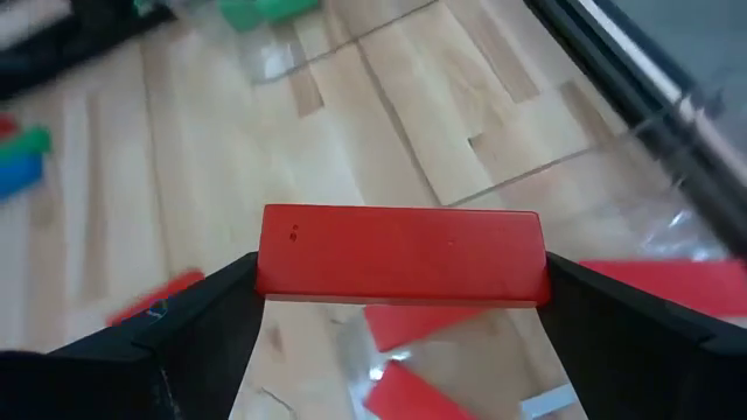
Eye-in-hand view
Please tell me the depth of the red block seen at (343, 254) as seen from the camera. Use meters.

0.10

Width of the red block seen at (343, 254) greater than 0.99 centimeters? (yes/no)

Yes.

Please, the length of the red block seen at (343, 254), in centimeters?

7

